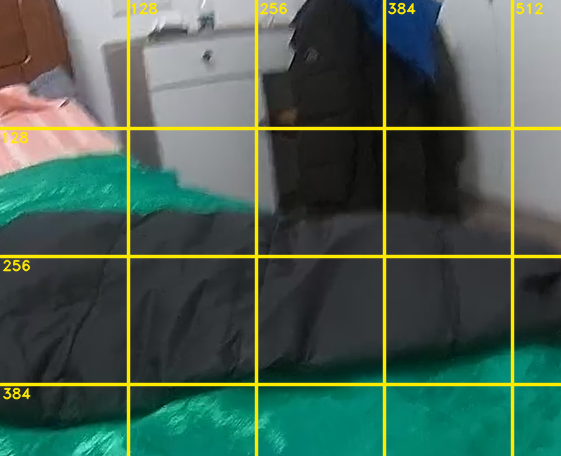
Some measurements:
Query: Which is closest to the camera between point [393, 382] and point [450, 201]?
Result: point [393, 382]
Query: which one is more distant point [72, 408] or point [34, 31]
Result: point [34, 31]
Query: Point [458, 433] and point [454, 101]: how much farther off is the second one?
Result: 156.6 cm
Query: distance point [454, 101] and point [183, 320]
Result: 171.8 cm
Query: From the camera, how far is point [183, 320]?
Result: 24.1 cm
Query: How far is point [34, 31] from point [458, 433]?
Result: 194.8 cm
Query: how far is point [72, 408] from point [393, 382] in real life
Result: 14.9 cm
